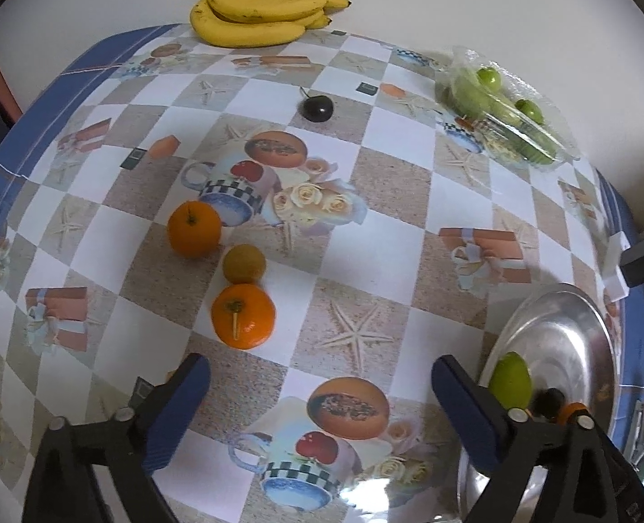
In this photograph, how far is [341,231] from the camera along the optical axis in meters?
0.196

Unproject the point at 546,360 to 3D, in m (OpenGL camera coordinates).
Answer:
(0.204, -0.086, -0.179)

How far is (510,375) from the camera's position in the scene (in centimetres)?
14.3

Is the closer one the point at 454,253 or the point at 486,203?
the point at 454,253

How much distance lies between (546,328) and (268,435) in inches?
9.68

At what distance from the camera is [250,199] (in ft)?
0.646

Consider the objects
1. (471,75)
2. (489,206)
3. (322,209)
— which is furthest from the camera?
(471,75)

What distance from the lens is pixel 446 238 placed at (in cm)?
20.4

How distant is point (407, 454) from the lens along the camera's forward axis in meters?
0.147

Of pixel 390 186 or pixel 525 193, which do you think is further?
pixel 525 193

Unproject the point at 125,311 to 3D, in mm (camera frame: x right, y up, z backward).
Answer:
(-139, -34, -158)

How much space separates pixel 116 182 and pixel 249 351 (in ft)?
0.631

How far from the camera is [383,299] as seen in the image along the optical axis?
0.600 ft

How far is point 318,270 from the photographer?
18.5 centimetres

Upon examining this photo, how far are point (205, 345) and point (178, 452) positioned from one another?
7.8cm

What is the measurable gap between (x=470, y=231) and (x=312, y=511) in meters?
0.244

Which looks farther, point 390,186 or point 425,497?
point 390,186

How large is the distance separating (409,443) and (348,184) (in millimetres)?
195

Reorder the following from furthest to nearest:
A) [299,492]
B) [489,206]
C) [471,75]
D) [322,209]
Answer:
[471,75] > [489,206] > [322,209] > [299,492]

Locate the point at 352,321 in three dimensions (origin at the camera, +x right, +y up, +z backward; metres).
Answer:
(0.020, -0.039, -0.176)

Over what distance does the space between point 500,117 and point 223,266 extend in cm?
31.7

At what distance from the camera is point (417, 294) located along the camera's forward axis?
0.186 metres

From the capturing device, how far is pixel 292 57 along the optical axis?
0.275m
